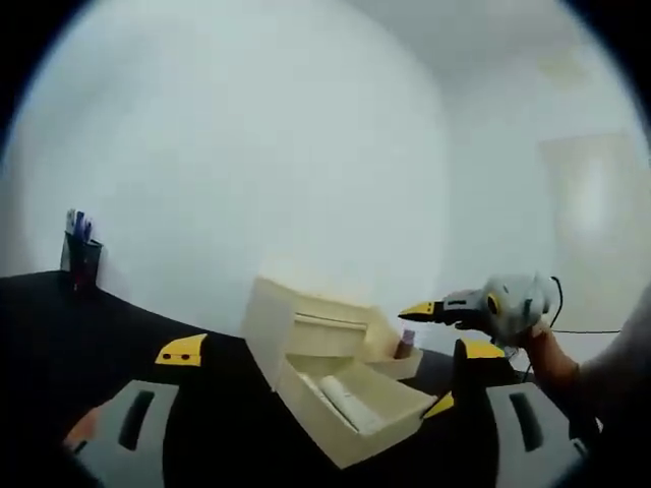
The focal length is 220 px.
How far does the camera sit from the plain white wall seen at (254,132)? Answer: 440 millimetres
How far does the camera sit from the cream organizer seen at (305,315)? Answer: 270 millimetres
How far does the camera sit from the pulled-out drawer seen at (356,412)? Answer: 218 millimetres
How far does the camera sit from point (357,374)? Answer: 288 millimetres
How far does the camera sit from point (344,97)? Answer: 585 millimetres
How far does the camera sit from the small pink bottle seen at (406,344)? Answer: 429 millimetres
